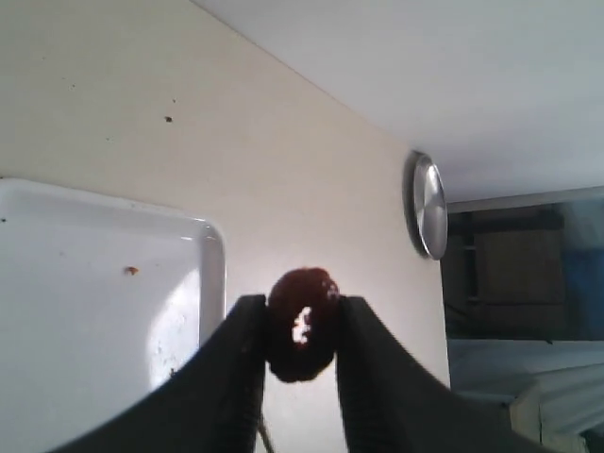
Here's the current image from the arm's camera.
Query: Q: in the gripper's own frame, how should the end effector translate to align with the white tray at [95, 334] in inches?
Result: Left 4.9 inches, then down 3.9 inches
Query: In the approach direction, what's the distance between the fingertips and the white tray in inches?
Result: 5.2 inches
